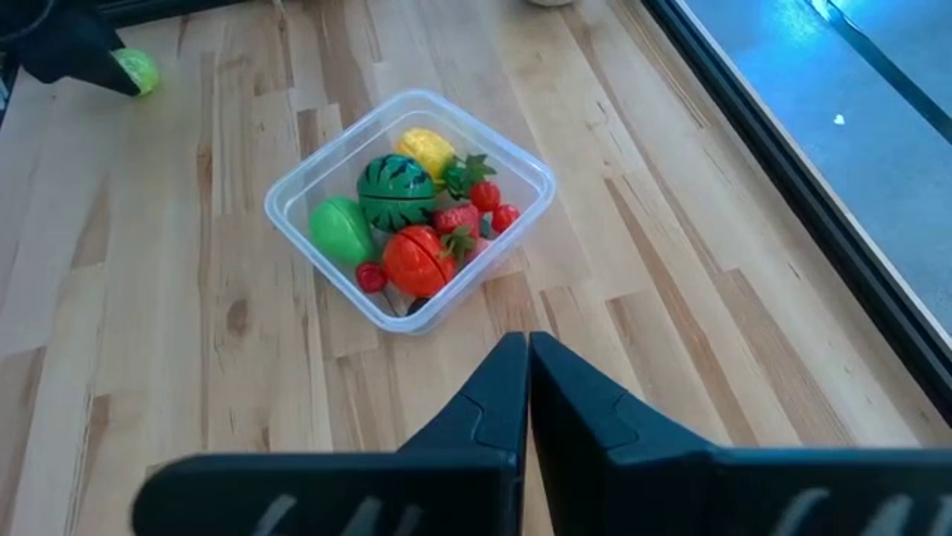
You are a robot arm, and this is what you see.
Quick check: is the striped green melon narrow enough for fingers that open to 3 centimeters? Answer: no
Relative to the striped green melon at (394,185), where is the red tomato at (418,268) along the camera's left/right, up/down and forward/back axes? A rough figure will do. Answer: 2 centimeters right, 6 centimeters down, 2 centimeters back
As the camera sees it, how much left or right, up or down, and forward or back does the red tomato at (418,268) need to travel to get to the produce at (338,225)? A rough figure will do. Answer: 7 centimeters left, 3 centimeters up, 2 centimeters forward
